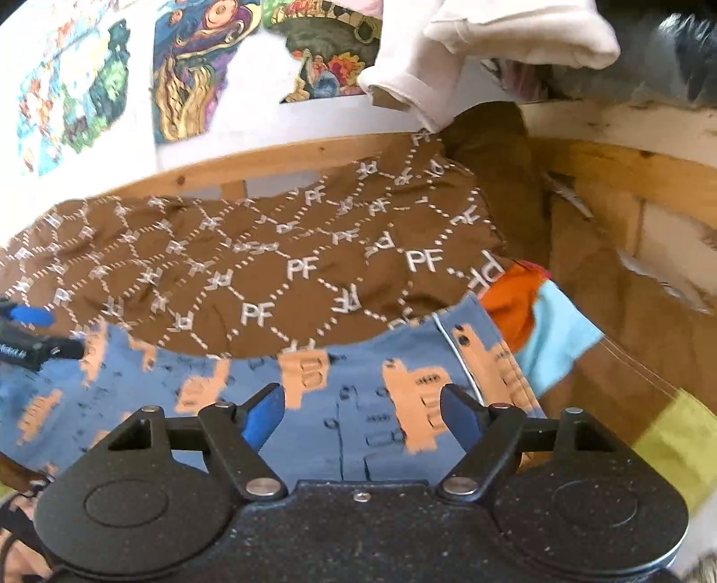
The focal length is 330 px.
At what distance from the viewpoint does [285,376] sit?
0.271 metres

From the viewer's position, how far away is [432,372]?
236 mm

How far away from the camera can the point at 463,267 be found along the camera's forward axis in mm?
281

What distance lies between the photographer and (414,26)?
0.863ft

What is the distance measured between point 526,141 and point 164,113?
27.63 inches

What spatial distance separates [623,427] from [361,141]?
0.579 m

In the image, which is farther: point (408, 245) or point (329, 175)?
point (329, 175)

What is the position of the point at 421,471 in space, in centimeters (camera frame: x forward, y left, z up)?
(17.7, -3.4, -9.5)

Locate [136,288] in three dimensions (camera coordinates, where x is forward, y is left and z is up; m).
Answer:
(0.394, 0.323, 0.030)

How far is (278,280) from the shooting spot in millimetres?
361

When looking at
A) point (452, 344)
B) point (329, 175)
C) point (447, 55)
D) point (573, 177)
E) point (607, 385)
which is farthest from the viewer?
point (329, 175)

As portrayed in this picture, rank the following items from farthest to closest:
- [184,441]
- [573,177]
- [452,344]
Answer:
[573,177] > [452,344] > [184,441]

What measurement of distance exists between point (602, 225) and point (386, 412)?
377 mm

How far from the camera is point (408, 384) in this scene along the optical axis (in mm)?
236

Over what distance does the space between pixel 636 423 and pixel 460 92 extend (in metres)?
0.673

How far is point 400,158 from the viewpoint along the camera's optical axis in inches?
17.61

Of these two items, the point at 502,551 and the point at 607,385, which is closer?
the point at 502,551

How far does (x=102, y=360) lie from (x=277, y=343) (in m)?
0.212

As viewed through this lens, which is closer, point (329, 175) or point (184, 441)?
point (184, 441)

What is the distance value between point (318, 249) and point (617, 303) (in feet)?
1.018

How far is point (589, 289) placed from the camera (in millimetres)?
205

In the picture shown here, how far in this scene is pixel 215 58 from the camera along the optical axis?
49.5 cm

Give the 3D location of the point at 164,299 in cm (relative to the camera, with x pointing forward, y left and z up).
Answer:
(37.7, 25.7, 1.3)
